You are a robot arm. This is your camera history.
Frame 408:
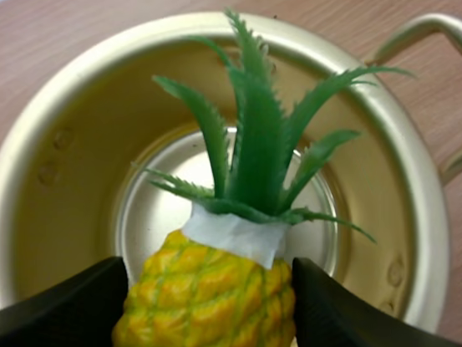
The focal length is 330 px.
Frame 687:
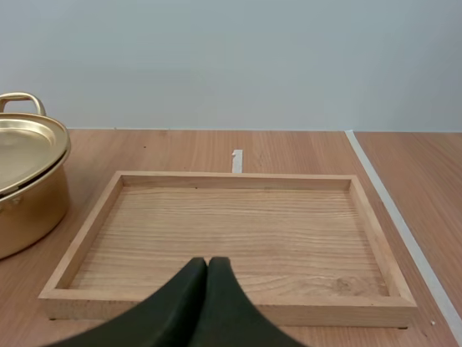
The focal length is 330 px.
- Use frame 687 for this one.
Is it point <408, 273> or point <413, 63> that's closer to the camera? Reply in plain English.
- Point <408, 273>, I think.
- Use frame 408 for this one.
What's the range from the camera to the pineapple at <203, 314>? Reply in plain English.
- About 80 millimetres.
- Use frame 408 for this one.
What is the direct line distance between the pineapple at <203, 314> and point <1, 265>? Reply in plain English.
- Somewhere around 82 millimetres.
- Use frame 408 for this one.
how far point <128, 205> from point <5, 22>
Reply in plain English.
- Straight line: 160 millimetres.
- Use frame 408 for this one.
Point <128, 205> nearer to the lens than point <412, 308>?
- no
